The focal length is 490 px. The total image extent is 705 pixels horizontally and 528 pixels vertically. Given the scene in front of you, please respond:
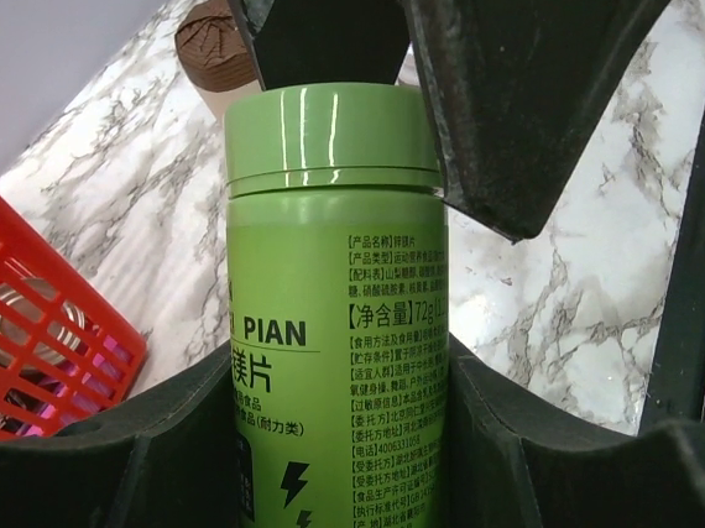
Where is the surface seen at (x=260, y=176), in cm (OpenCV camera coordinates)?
(-1.7, -1.6, 8.9)

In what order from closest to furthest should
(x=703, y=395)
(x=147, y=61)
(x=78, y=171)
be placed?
(x=703, y=395), (x=78, y=171), (x=147, y=61)

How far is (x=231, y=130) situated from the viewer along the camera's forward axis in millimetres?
96

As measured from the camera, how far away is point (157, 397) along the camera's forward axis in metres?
0.09

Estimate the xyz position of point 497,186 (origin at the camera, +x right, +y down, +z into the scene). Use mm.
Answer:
(19, -10, 63)

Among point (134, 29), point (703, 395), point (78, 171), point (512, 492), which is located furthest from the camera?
point (134, 29)

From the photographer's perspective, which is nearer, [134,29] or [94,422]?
[94,422]

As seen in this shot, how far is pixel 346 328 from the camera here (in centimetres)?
8.6

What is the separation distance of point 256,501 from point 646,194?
40.0 cm

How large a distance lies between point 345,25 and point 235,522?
0.429 ft

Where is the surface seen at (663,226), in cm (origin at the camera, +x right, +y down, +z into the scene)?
(24.1, -2.9, 36.6)

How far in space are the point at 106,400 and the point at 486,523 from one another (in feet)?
1.19

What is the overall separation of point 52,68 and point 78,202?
21.4 cm

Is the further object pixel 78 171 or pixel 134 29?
pixel 134 29

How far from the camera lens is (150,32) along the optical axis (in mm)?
692

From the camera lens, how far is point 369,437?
0.09 m

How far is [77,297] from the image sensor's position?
321 mm

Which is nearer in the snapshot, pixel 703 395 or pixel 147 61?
pixel 703 395

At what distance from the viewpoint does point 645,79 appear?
44.7 centimetres

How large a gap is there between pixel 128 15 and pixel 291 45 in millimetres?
697

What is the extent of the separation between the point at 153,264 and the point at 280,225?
1.355 feet

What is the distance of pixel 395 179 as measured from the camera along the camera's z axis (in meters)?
0.09

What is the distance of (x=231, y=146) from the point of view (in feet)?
0.32
